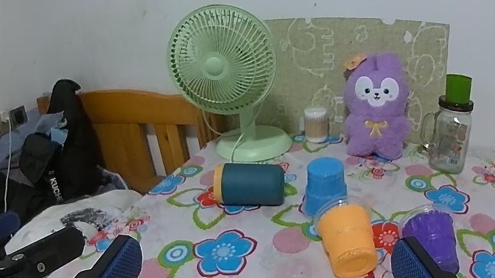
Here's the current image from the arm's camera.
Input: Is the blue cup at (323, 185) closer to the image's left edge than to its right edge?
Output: no
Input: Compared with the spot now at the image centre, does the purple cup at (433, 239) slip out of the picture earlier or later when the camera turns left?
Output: earlier
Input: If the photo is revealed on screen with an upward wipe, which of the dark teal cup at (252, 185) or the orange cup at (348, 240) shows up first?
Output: the orange cup
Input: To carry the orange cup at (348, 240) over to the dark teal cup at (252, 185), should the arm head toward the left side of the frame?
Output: yes
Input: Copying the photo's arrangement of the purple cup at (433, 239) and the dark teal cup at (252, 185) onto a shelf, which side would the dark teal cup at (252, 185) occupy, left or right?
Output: left
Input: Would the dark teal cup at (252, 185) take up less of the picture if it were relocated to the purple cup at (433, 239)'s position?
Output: no
